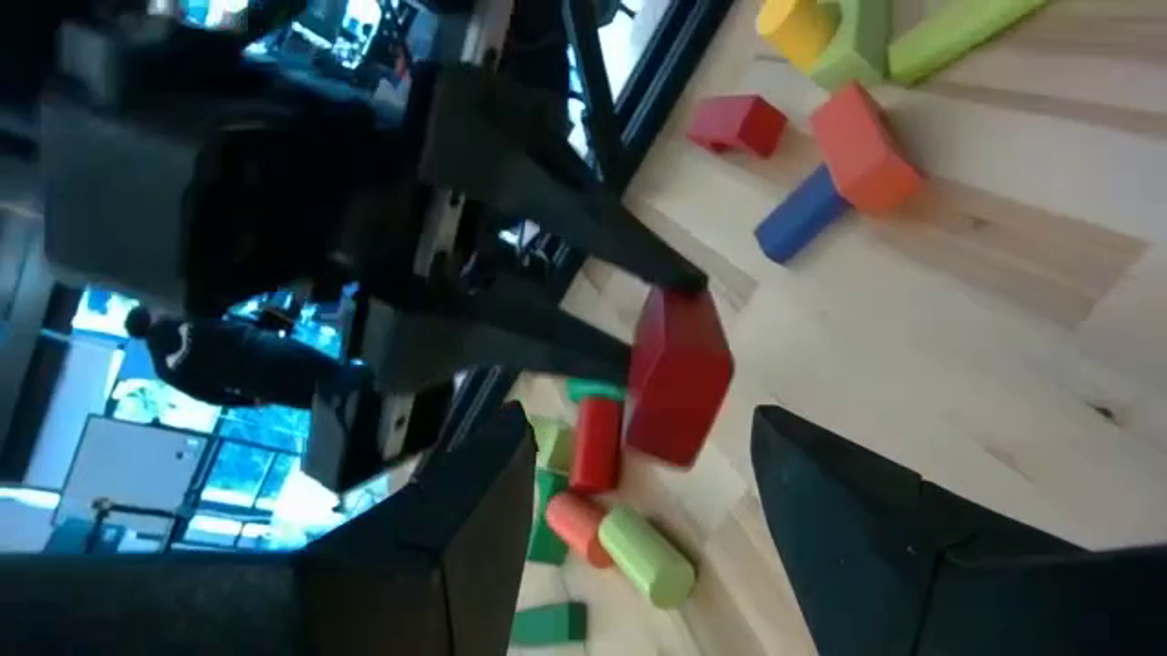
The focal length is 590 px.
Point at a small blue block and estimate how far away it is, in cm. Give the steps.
Location: (812, 206)
Endpoints: (786, 198), (816, 233)
Size in pixels = √((816 - 786)² + (233 - 198)²) = 46 px
Actual size ≈ 2.5 cm
Depth = focal length · actual size / size in pixels = 590 · 2.5 / 46 = 32.1 cm
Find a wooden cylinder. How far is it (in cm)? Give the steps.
Location: (573, 512)
Endpoints: (571, 547), (600, 507)
Size in pixels = √((600 - 571)² + (547 - 507)²) = 49 px
Actual size ≈ 3.2 cm
Depth = focal length · actual size / size in pixels = 590 · 3.2 / 49 = 38.5 cm
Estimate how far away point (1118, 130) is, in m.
0.221
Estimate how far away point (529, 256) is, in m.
0.562
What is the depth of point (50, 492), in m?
3.476
